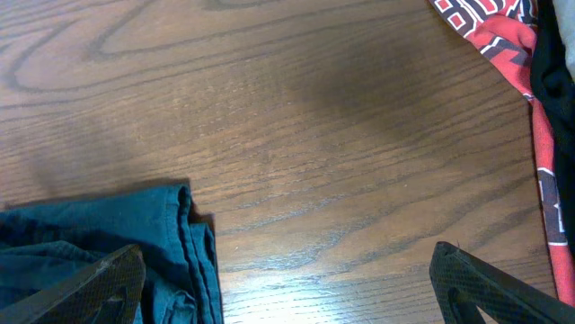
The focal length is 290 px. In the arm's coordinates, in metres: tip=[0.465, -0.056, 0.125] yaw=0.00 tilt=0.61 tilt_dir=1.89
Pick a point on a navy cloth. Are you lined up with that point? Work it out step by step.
Navy cloth: at (58, 235)
Going straight down, the gripper lands at: (322, 232)
Gap right in the picture ≈ -0.243 m
Gap up in the picture ≈ -0.011 m
Picture right, in the arm's axes = (cos(yaw), sin(yaw)) = (cos(0.00), sin(0.00)) = (1.000, 0.000)
Picture up, in the arm's axes = (-sin(yaw), cos(yaw)) = (0.000, 1.000)
Move = gap right × picture right + gap up × picture up = -0.243 × (1.000, 0.000) + (-0.011) × (0.000, 1.000) = (-0.243, -0.011) m
New position = tip + move = (0.465, -0.056) + (-0.243, -0.011) = (0.222, -0.067) m
Distance to move = √((-0.243)² + (-0.011)²) = 0.243 m
Lined up (within 0.02 m)? 0.243 ≥ 0.02, so no
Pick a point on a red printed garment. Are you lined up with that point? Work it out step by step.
Red printed garment: at (494, 22)
Going straight down, the gripper lands at: (322, 232)
Gap right in the picture ≈ 0.120 m
Gap up in the picture ≈ 0.144 m
Picture right, in the arm's axes = (cos(yaw), sin(yaw)) = (cos(0.00), sin(0.00)) = (1.000, 0.000)
Picture up, in the arm's axes = (-sin(yaw), cos(yaw)) = (0.000, 1.000)
Move = gap right × picture right + gap up × picture up = 0.120 × (1.000, 0.000) + 0.144 × (0.000, 1.000) = (0.120, 0.144) m
New position = tip + move = (0.465, -0.056) + (0.120, 0.144) = (0.585, 0.088) m
Distance to move = √(0.120² + 0.144²) = 0.187 m
Lined up (within 0.02 m)? 0.187 ≥ 0.02, so no
